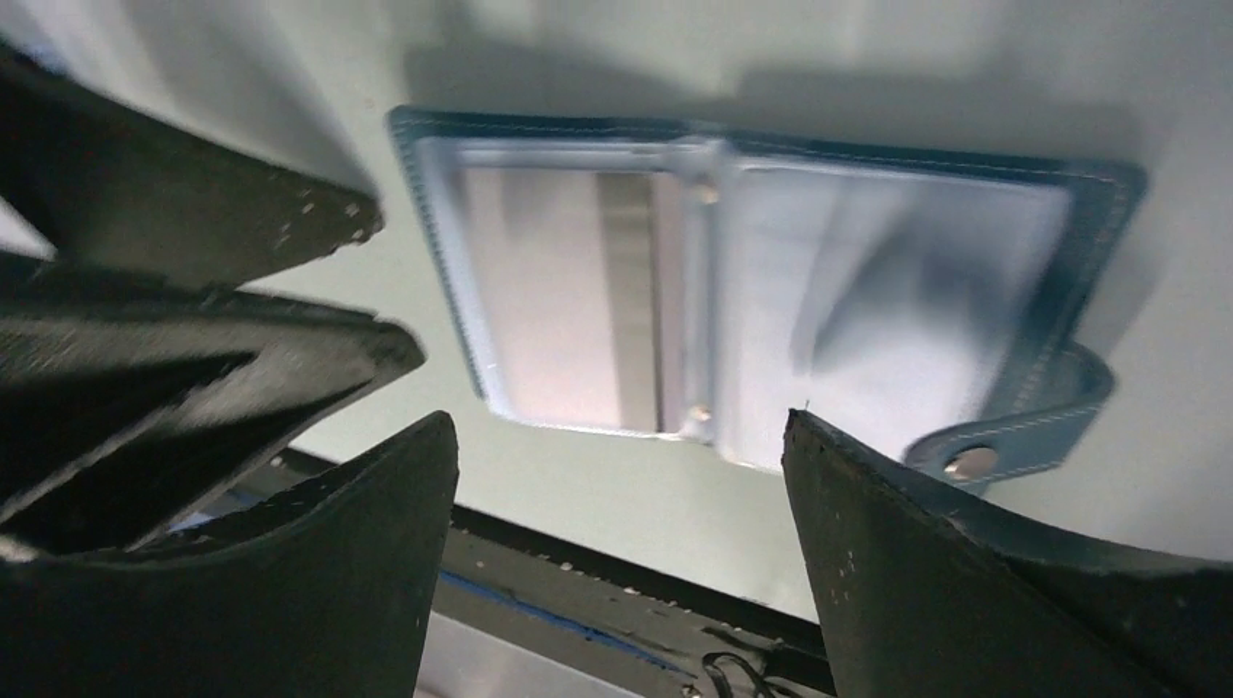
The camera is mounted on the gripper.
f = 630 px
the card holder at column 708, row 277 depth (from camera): 0.153 metres.
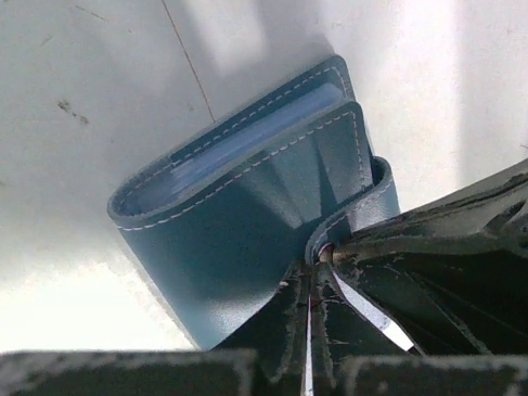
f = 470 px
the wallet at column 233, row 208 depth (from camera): 0.121 metres.
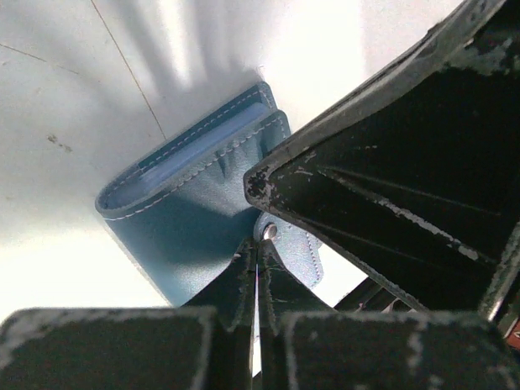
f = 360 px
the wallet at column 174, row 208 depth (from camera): 0.120 metres.
